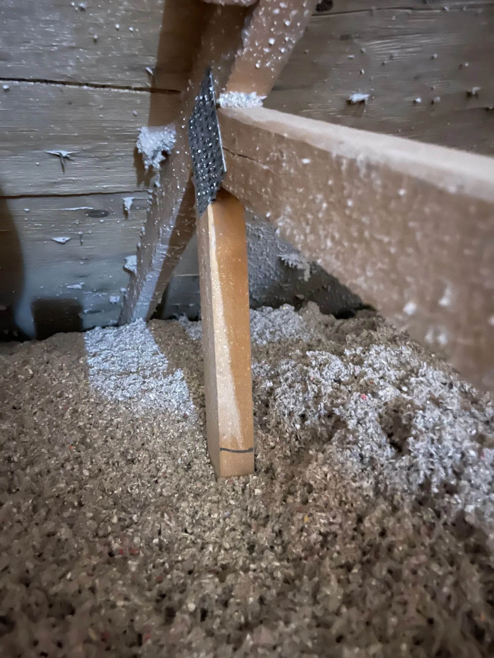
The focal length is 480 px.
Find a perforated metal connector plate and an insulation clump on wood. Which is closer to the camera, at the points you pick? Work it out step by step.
Perforated metal connector plate: at (205, 145), depth ≈ 55.2 cm
Insulation clump on wood: at (155, 144), depth ≈ 67.1 cm
Depths: 55.2 < 67.1
Answer: perforated metal connector plate
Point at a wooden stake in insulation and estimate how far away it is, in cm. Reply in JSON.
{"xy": [226, 335], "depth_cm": 60.9}
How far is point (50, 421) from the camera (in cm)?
77.9
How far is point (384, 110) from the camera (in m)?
0.69
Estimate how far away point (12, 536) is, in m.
0.56
